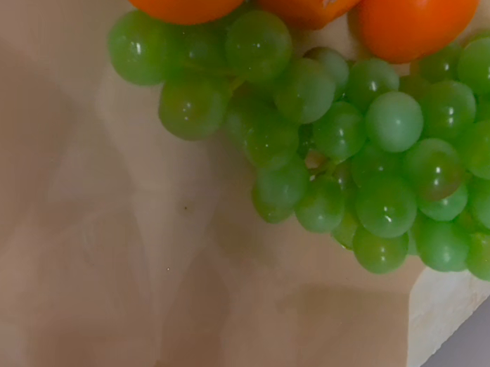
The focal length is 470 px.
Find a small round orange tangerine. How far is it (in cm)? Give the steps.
Location: (417, 8)
Endpoints: (359, 7), (476, 6)
Size in pixels = √((476 - 359)² + (7 - 6)²) = 117 px
Physical size ≈ 3.9 cm
Distance from the camera = focal length · physical size / size in pixels = 470 · 3.9 / 117 = 15.7 cm
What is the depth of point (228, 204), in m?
0.180
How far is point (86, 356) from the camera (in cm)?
14.0
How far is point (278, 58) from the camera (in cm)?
13.3
